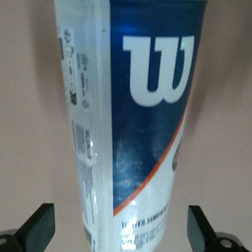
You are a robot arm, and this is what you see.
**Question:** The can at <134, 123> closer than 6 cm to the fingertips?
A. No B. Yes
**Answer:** A

